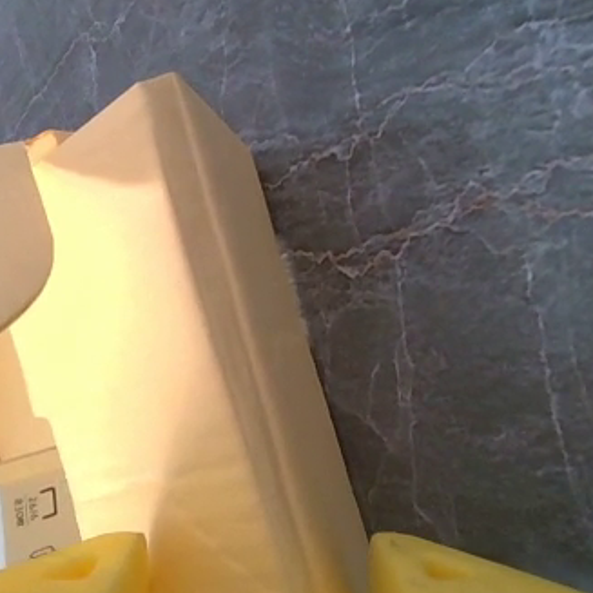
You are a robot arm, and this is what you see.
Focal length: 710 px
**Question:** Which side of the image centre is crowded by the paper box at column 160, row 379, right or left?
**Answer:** left

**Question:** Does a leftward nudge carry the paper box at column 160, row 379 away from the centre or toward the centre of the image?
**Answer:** away from the centre

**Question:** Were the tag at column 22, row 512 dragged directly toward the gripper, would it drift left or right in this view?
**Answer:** right

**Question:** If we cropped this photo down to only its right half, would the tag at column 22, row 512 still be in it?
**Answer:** no

